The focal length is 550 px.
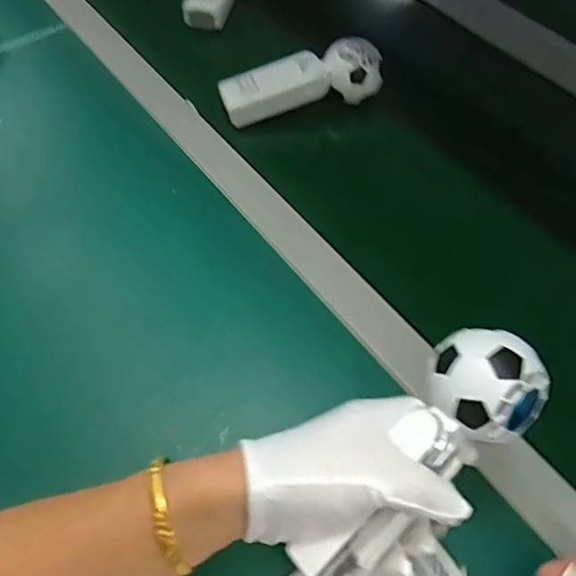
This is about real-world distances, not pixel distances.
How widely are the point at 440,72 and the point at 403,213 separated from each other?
0.159 meters

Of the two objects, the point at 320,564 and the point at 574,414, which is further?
the point at 574,414

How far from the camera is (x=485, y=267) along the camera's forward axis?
61.9 cm

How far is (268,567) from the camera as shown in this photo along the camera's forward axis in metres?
0.339

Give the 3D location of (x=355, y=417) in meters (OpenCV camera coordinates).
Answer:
(0.037, 0.071, 0.305)

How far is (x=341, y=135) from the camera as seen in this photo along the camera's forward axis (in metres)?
0.621

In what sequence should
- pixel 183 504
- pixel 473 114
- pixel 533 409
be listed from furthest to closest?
pixel 473 114
pixel 533 409
pixel 183 504

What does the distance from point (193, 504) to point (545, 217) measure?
50.6 cm

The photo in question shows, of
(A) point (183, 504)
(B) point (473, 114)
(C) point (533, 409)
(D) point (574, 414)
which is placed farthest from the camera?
(B) point (473, 114)

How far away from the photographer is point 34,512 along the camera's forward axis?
0.285 metres

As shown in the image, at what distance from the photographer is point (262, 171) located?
59.1 centimetres

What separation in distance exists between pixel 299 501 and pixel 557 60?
1.802 feet

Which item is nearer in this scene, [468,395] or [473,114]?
[468,395]

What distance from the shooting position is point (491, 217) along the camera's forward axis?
62.4 centimetres

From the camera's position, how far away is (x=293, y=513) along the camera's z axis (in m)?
0.273

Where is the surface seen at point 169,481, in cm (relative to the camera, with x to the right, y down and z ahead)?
(-6.0, 9.9, 28.1)

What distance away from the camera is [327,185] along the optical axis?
0.622 m

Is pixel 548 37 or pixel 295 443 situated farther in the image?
pixel 548 37

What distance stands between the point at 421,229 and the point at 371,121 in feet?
0.441

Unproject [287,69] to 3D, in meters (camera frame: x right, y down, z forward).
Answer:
(0.000, -0.222, 0.560)

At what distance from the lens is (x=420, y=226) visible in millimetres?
634

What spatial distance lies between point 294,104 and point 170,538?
0.443 m

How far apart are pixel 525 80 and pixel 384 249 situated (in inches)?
9.26
